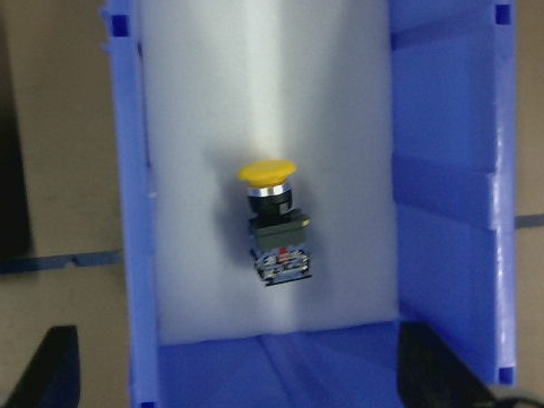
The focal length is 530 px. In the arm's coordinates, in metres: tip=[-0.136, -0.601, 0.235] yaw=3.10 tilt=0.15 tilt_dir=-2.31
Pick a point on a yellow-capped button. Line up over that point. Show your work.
Yellow-capped button: pixel (264, 174)
Going straight down, the gripper lands at: (187, 231)
Offset right in the picture: about 0.047 m
Offset up in the picture: about 0.040 m
Picture right, in the arm's axes = (cos(yaw), sin(yaw)) = (cos(3.10), sin(3.10)) = (-0.999, 0.042)
Picture up, in the arm's axes = (-sin(yaw), cos(yaw)) = (-0.042, -0.999)
Move = offset right * picture right + offset up * picture up = 0.047 * (-0.999, 0.042) + 0.040 * (-0.042, -0.999) = (-0.049, -0.038) m
Goal = tip + move = (-0.136, -0.601) + (-0.049, -0.038) = (-0.185, -0.639) m
Distance to move = sqrt((-0.049)^2 + (-0.038)^2) = 0.062 m
Already lined up (within 0.02 m)? 0.062 >= 0.02, so no
